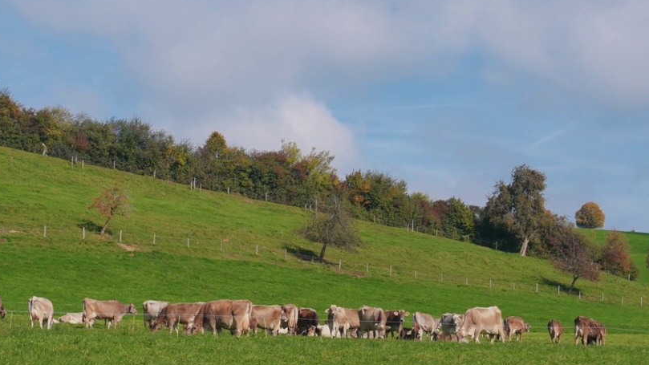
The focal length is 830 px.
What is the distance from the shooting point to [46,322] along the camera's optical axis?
37438 mm

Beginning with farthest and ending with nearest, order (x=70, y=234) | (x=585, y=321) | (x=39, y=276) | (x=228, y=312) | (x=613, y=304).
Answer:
1. (x=613, y=304)
2. (x=70, y=234)
3. (x=39, y=276)
4. (x=585, y=321)
5. (x=228, y=312)

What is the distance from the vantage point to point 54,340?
73.1 ft

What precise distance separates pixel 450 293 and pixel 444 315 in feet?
98.6

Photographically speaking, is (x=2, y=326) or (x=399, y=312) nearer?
(x=2, y=326)

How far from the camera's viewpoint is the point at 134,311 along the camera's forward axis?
123ft

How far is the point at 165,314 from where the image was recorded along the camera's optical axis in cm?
3386

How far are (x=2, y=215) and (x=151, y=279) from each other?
20.6 meters

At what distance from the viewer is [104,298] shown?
158 ft

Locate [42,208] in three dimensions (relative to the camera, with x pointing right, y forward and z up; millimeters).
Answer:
(-25857, 74595, -2431)

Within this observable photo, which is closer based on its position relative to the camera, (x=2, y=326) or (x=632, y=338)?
(x=2, y=326)

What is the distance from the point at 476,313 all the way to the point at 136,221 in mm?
47151

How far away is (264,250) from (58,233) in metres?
18.3

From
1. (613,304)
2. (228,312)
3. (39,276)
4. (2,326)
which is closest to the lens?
(2,326)

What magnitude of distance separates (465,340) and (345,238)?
42885 millimetres

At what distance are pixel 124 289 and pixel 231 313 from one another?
2227 cm

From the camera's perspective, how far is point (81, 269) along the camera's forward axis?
56.2m

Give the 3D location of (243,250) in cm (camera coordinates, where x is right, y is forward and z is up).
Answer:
(-721, 7312, -607)

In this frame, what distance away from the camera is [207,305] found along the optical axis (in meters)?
32.7

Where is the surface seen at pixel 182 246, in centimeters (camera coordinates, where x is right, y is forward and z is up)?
(-1208, 6976, -547)

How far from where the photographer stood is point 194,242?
2851 inches

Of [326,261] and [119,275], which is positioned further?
[326,261]

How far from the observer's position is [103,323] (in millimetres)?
39413
